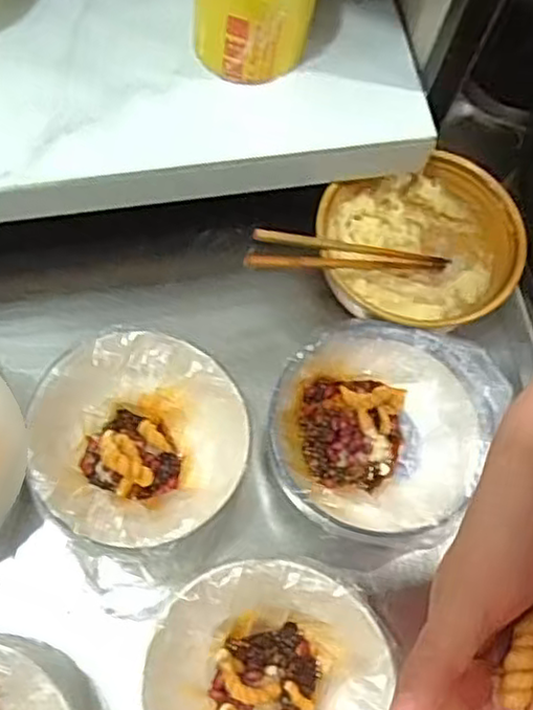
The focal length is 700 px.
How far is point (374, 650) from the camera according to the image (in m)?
0.473

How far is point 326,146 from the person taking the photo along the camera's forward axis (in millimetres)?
632

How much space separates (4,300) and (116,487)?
0.273 meters

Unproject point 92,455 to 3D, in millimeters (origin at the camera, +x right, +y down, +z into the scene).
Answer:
(-144, 84, 563)

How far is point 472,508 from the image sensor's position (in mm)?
304

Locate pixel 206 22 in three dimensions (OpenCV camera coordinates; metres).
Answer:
(-0.052, -0.266, 0.616)

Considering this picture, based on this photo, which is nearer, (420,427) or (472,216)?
(420,427)

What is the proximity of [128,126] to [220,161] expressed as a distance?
0.083m

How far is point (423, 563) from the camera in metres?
0.582

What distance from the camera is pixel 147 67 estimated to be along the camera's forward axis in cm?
64.4

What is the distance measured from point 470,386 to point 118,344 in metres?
0.288

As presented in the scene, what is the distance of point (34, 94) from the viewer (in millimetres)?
626

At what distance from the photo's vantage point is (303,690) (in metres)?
0.504

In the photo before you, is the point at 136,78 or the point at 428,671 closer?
the point at 428,671

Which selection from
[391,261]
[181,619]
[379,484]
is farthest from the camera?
[391,261]

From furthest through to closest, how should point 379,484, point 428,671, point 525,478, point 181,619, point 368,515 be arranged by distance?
point 379,484 → point 368,515 → point 181,619 → point 525,478 → point 428,671

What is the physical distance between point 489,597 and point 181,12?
577 millimetres

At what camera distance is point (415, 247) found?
710 mm

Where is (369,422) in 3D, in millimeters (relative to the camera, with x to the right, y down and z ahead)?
(85, 59, 596)

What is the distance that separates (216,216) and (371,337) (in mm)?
187

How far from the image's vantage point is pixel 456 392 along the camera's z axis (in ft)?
1.954

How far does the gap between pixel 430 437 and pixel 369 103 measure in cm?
29.2

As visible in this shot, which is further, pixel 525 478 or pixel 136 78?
pixel 136 78
